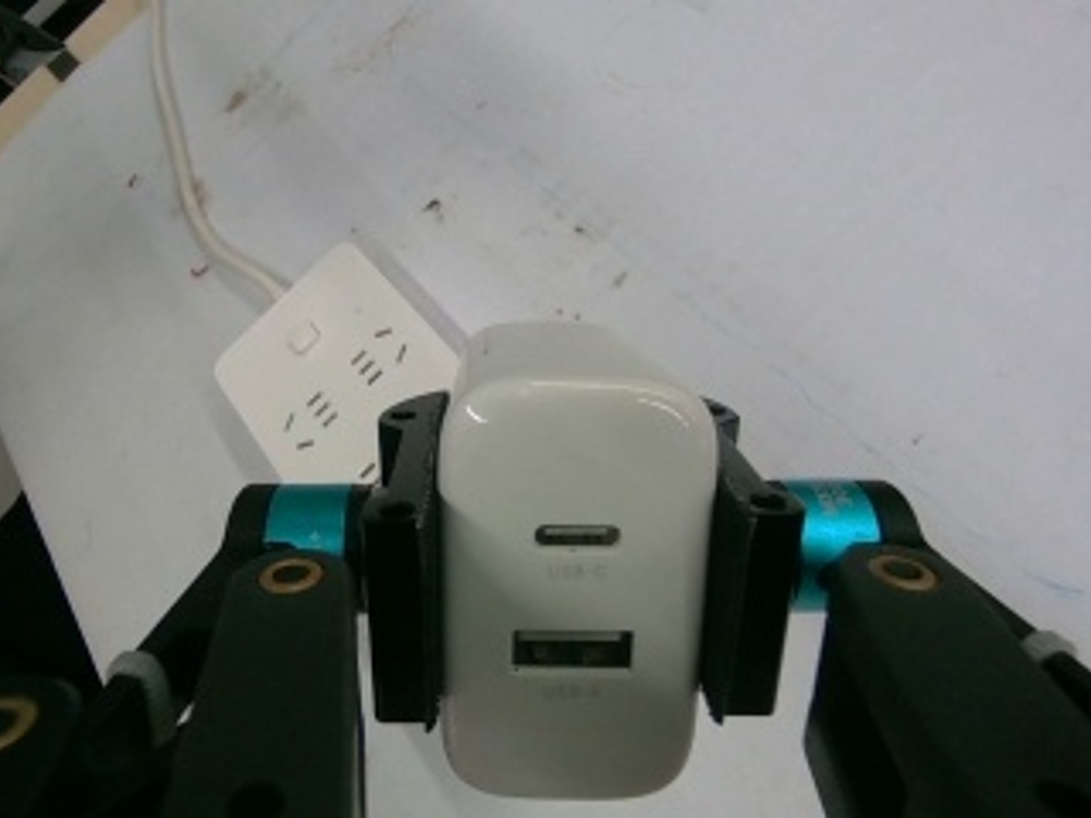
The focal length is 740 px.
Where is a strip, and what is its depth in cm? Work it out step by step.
Location: (325, 380)
Edge pixels: (263, 449), (414, 306)
Size in the image = √((414 − 263)² + (449 − 306)²) = 208 px
Actual size ≈ 8.6 cm
Distance from the camera = focal length × actual size / size in the image = 740 × 8.6 / 208 = 30.6 cm
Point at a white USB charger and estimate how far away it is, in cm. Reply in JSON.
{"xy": [574, 577], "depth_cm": 8.4}
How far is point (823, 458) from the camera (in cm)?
25.7
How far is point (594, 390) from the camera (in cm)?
7.9
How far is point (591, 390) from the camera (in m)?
0.08
